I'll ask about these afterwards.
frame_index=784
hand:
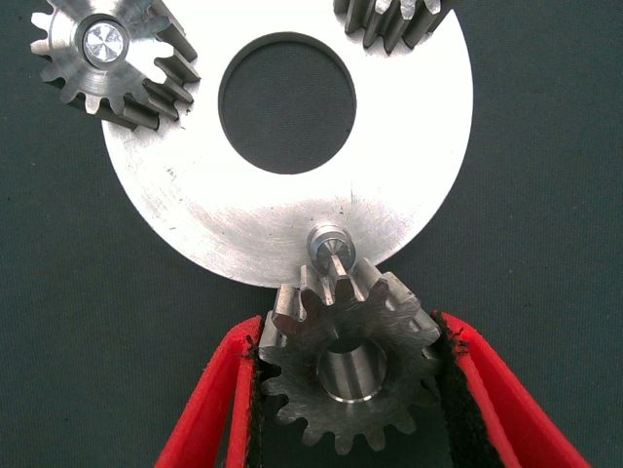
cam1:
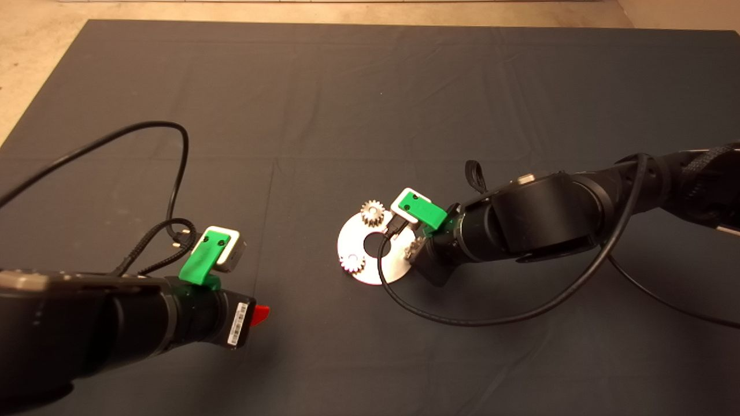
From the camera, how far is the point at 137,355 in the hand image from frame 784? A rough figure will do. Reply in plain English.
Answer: 0.15m, roughly.
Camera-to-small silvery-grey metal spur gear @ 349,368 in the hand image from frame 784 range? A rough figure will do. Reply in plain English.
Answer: The camera is 0.09m from the small silvery-grey metal spur gear @ 349,368 in the hand image from frame 784.
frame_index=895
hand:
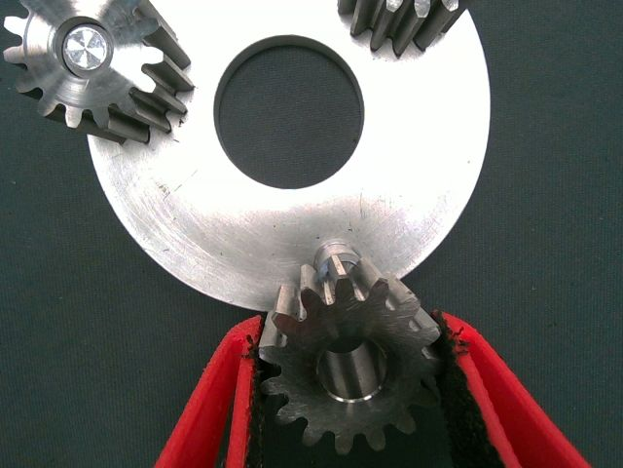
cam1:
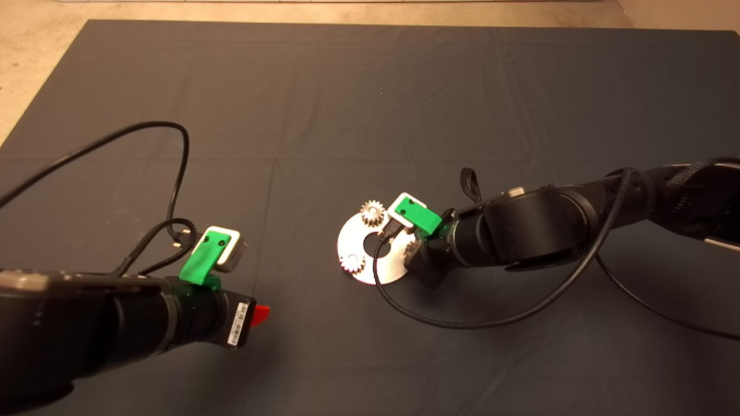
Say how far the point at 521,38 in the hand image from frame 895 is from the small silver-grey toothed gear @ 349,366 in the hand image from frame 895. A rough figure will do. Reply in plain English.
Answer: Roughly 0.12m.
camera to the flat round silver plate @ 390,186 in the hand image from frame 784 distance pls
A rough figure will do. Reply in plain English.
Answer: Its depth is about 0.14m.
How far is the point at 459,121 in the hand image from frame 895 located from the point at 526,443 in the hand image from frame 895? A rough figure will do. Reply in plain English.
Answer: Just about 0.10m.
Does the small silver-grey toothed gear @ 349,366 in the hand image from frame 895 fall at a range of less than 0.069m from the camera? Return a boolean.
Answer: false
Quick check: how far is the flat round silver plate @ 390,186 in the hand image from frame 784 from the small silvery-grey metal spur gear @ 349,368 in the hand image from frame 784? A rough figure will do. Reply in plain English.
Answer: Roughly 0.07m in a straight line.
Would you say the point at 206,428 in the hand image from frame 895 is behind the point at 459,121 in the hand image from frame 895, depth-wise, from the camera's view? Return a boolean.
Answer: false
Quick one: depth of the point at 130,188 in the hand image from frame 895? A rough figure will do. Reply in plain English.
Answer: About 0.12m.
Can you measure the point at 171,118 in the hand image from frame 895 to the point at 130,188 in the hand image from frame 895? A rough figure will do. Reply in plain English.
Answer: I'd say 0.03m.
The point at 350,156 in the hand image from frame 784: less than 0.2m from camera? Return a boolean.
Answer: true
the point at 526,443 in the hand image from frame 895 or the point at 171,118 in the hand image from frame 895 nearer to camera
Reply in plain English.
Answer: I'd say the point at 526,443 in the hand image from frame 895.
